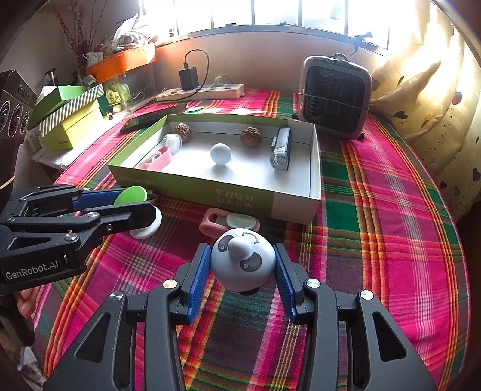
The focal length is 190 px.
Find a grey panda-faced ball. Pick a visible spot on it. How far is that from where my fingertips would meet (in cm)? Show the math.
Where the fingertips would meet: at (240, 252), depth: about 12.9 cm
Grey panda-faced ball: at (243, 258), depth: about 10.4 cm
Ahead = object depth - fingertip depth = 10.4 - 12.9 = -2.5 cm
Right of the fingertips: about 0.1 cm
Down from the fingertips: about -0.4 cm
Distance = sqrt(ahead^2 + right^2 + down^2) = sqrt((-2.5)^2 + 0.1^2 + (-0.4)^2) = 2.5 cm
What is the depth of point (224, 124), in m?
0.266
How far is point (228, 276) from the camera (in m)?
0.103
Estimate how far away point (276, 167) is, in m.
0.211
